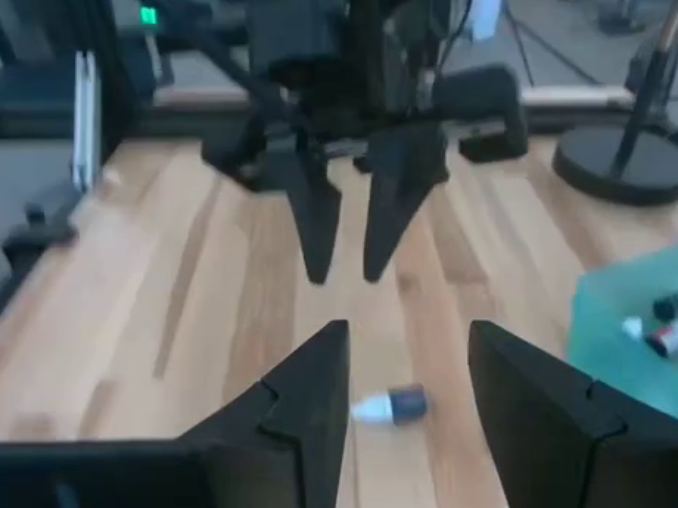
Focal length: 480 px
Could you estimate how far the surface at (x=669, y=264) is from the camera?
357 millimetres
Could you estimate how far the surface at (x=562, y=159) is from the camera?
549 millimetres
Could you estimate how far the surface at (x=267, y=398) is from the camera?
70 millimetres
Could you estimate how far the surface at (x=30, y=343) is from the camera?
372 millimetres
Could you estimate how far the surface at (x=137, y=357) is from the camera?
359 millimetres
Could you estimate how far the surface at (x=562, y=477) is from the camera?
64 millimetres
